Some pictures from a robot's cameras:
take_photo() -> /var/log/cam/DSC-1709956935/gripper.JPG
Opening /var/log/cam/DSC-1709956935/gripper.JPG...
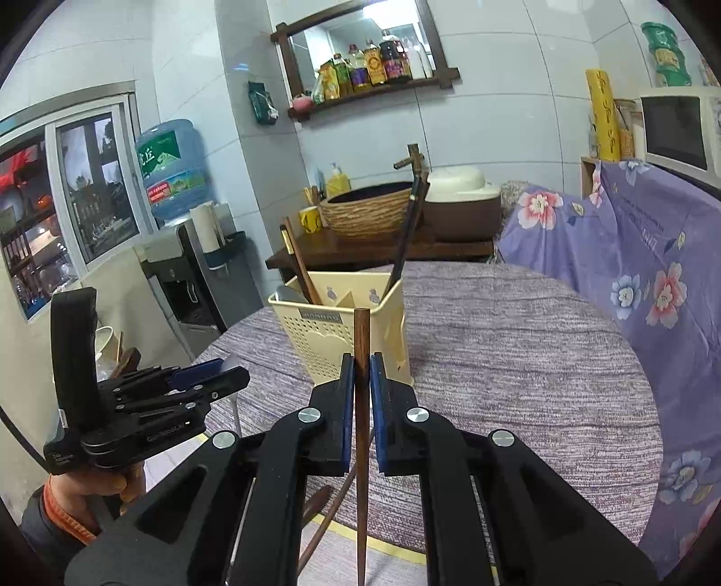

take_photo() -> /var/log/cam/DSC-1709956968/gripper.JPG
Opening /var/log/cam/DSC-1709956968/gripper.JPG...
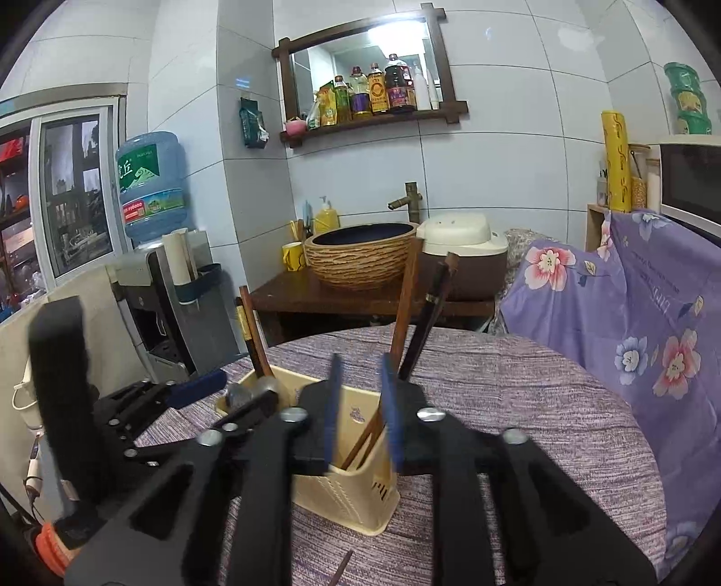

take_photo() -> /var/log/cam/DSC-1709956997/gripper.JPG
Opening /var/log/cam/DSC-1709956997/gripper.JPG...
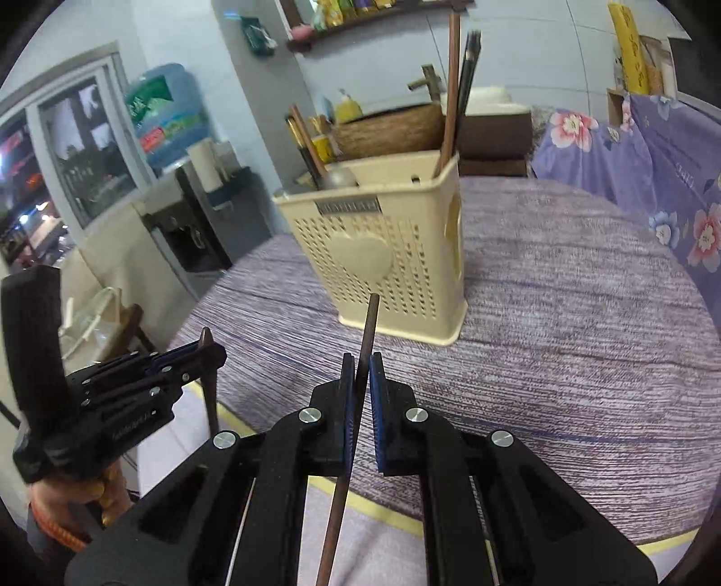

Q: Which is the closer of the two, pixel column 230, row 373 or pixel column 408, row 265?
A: Pixel column 408, row 265 is closest.
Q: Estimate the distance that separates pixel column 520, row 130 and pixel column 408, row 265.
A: I'd say 57.6 centimetres.
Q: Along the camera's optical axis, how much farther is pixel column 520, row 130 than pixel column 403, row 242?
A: It's 30.9 centimetres deeper.
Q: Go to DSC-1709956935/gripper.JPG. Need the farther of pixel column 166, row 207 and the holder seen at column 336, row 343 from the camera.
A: My answer is pixel column 166, row 207.
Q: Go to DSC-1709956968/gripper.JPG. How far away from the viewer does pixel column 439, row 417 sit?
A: Depth: 8.4 centimetres.
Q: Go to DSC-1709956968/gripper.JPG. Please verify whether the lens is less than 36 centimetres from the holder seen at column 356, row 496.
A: Yes
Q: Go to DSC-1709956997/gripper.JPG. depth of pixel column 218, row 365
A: I'd say 17.2 centimetres.
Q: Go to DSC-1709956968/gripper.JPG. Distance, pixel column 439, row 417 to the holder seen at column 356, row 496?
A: ~12.1 centimetres
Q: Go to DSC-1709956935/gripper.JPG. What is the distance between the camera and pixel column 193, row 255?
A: That's 84.9 centimetres.
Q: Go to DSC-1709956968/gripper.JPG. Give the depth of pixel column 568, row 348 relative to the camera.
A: Looks like 52.2 centimetres.
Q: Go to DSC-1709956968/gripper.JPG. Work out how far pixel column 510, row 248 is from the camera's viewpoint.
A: Somewhere near 75.9 centimetres.
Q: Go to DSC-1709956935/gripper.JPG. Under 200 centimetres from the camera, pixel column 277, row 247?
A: Yes
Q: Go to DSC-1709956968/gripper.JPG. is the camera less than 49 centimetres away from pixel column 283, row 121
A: No
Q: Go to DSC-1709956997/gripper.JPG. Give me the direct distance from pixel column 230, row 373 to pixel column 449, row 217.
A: I get 28.7 centimetres.
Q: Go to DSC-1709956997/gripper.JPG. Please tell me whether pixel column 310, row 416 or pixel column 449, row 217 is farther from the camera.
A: Pixel column 449, row 217 is further.
